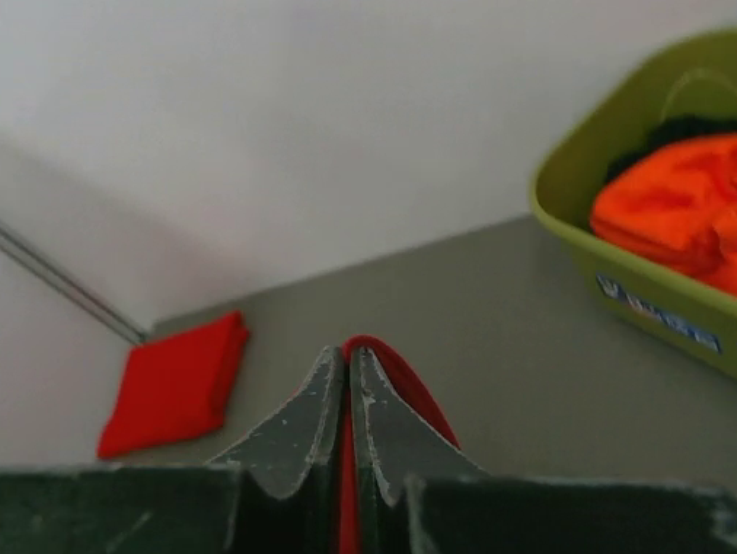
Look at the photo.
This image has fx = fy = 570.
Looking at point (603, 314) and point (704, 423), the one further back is point (603, 314).
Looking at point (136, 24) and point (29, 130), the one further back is point (29, 130).
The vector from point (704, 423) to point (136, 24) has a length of 70cm.
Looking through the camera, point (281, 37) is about 62cm away.
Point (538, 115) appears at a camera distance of 66cm.
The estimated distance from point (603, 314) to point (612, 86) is 25cm.
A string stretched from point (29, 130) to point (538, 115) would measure 66cm.
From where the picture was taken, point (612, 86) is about 63cm away.
